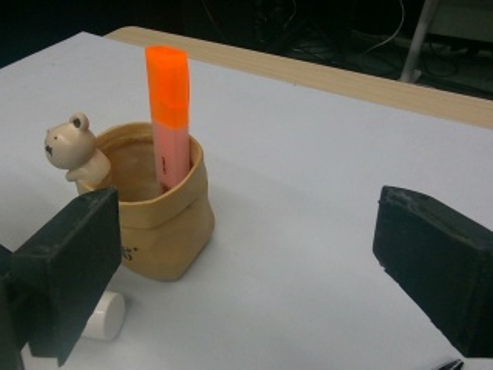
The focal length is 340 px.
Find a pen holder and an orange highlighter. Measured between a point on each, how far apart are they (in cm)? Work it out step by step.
Pen holder: pixel (165, 219), depth ≈ 17.6 cm
Orange highlighter: pixel (168, 79), depth ≈ 17.0 cm
Gap across the image ≈ 7.2 cm
Depth gap = 17.6 − 17.0 = 0.6 cm
Straight-line distance = √(gap across the image² + depth gap²) = √(7.2² + 0.6²) = 7.2 cm
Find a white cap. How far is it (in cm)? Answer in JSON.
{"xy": [102, 326], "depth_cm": 18.1}
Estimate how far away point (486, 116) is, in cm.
34.3
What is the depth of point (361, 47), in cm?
173.6
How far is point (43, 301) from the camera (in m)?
0.065
